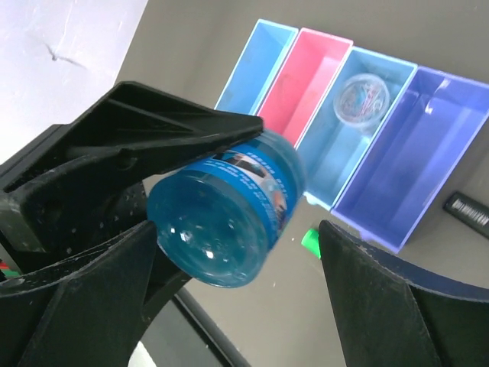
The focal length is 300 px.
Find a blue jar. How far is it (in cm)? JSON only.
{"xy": [223, 210], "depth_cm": 12.4}
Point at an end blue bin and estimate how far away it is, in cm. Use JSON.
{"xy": [422, 141], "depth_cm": 34.0}
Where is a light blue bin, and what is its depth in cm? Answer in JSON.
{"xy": [331, 149], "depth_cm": 39.8}
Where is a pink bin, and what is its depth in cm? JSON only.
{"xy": [316, 57], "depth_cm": 40.6}
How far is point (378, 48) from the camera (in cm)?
38.2
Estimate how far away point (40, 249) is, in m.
0.10
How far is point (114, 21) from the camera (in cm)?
71.9
